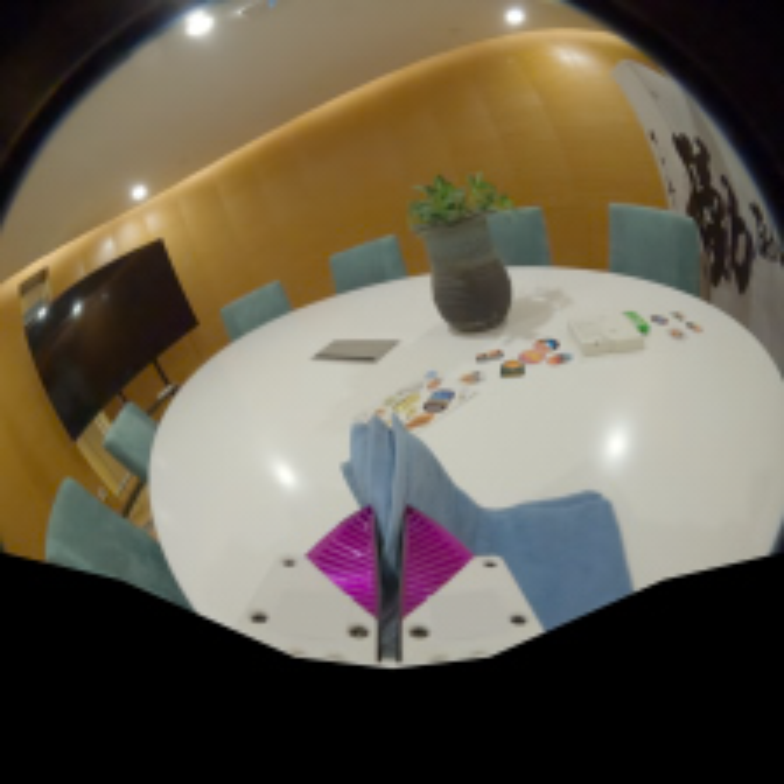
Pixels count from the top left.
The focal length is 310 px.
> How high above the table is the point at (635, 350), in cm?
0.0 centimetres
